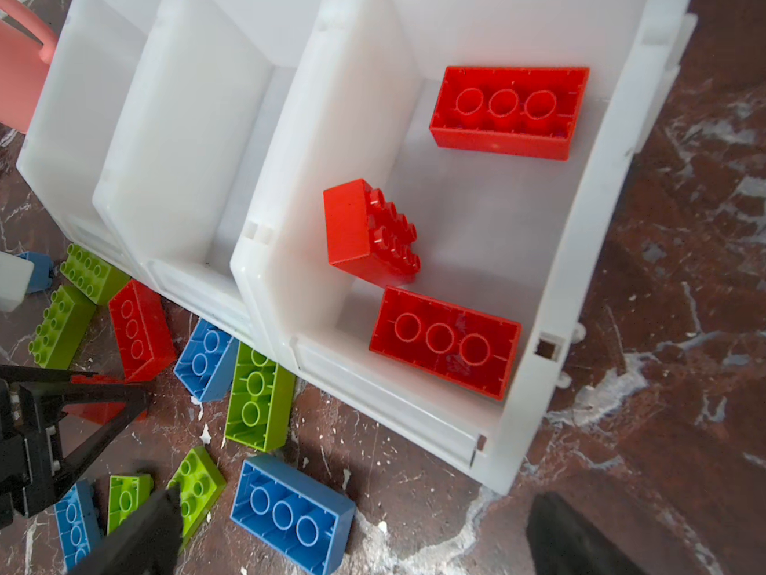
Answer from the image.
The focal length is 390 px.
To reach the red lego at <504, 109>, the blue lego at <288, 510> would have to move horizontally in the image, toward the right.
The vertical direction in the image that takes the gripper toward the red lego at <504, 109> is up.
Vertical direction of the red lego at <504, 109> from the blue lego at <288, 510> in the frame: up
